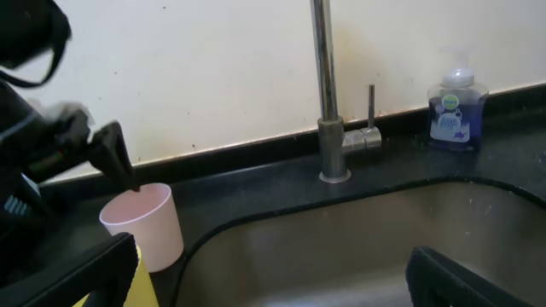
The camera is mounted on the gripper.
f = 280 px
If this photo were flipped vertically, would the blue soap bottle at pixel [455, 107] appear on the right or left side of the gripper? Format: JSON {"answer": "right"}
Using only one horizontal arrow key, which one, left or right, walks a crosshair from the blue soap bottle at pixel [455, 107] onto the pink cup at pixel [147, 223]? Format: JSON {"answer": "left"}
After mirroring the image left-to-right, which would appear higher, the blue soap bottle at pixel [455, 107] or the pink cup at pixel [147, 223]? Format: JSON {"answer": "the blue soap bottle"}
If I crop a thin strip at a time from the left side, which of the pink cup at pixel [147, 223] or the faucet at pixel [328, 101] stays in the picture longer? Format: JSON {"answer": "the faucet"}
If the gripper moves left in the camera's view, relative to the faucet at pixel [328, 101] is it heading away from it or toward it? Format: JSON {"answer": "away from it"}
